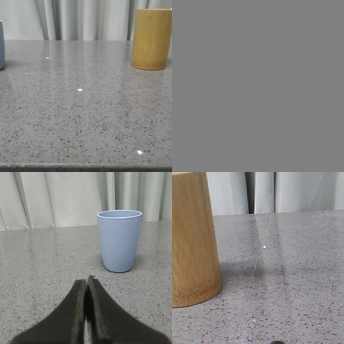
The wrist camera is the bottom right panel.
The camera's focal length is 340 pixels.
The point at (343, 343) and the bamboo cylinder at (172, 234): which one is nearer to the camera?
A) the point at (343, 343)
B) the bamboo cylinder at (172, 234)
A
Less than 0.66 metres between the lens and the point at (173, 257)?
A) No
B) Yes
B
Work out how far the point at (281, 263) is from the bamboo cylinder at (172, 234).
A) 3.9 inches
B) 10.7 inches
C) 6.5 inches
C
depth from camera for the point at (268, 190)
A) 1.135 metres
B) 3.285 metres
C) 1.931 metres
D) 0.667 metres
D
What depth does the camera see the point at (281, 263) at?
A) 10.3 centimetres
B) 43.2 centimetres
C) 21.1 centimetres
B
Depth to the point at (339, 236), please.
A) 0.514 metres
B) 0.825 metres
A
